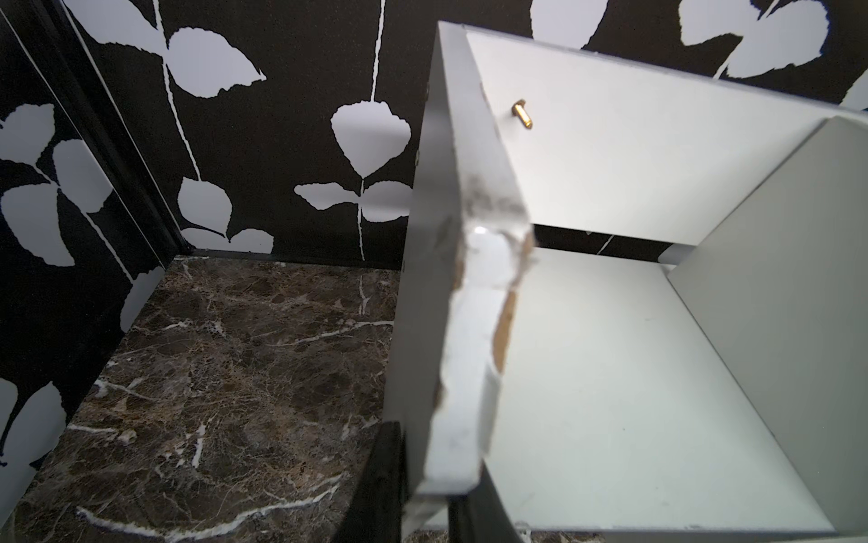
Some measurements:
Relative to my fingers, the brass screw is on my right.
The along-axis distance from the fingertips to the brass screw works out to nine centimetres.
